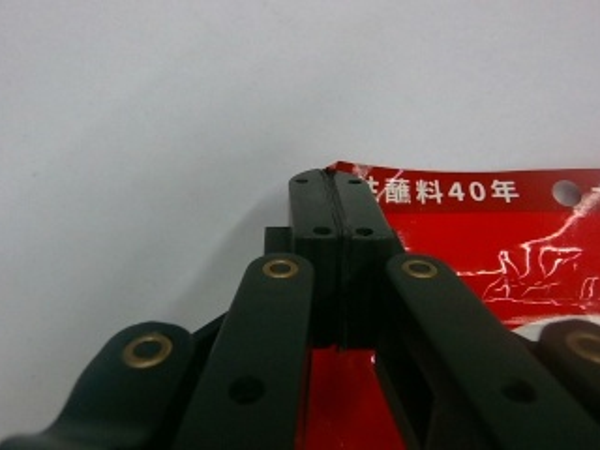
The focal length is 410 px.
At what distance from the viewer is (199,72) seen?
127 mm

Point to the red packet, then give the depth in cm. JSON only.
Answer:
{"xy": [557, 233], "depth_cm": 10.0}

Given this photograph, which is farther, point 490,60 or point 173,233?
point 490,60

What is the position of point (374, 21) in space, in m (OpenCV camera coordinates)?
(0.025, -0.069, 0.137)

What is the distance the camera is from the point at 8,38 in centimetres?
12.8

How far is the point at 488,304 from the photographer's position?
0.094 metres

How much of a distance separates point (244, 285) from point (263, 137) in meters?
0.061

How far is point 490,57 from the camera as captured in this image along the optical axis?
134 mm

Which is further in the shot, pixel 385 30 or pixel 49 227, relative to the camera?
pixel 385 30

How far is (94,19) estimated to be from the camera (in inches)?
5.21

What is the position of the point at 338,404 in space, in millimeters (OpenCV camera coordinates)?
(8, 37, 85)

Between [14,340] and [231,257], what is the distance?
0.183 feet

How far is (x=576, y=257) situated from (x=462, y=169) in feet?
0.122

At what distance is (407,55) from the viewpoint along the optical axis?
5.22 inches

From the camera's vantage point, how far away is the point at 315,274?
8.0 cm

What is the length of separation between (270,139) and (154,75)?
43 millimetres

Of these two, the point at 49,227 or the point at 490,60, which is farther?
the point at 490,60

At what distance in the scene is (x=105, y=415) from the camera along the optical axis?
0.157ft
